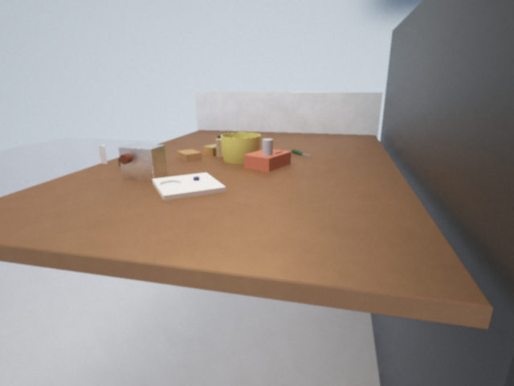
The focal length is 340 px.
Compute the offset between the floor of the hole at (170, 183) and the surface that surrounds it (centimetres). 0.6
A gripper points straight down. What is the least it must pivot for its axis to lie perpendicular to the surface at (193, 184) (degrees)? 2
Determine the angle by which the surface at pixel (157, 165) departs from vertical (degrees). 0
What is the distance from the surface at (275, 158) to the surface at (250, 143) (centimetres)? 10.2
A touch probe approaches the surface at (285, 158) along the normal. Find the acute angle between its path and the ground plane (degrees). 1
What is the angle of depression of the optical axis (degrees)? 18
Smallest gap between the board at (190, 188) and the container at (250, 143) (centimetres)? 14.9
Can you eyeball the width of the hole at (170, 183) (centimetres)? 4.6
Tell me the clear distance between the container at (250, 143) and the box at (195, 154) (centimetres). 6.4
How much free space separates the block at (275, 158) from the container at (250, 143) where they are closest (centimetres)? 0.9
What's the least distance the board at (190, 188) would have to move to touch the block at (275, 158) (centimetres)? 12.9
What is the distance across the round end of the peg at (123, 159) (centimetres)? 2.3
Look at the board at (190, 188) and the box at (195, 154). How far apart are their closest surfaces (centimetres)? 18.8
